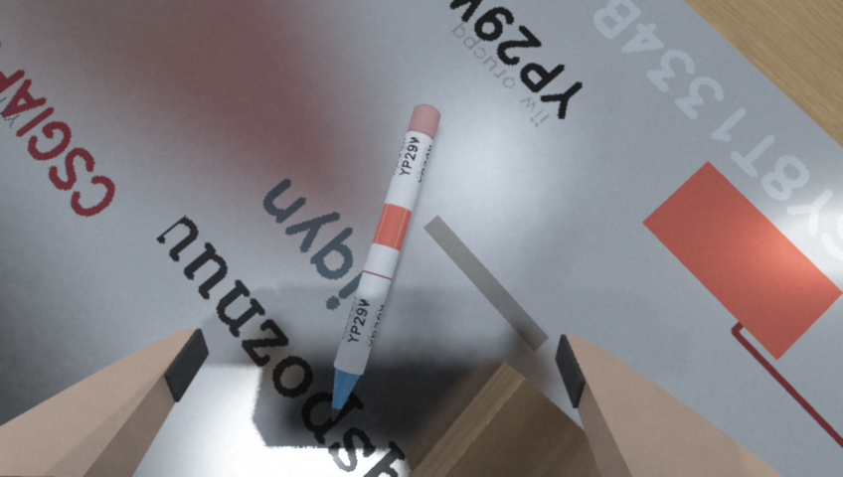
Q1. Say which of point (x=217, y=269) and point (x=363, y=397) is closer to the gripper's fingertips.
A1. point (x=363, y=397)

Q2. The gripper tips — how far from the pen? Answer in centimetres.
A2. 3

Q3. how far is point (x=439, y=223) off the gripper centerline, left or right? Answer in centimetres.
A3. right: 2

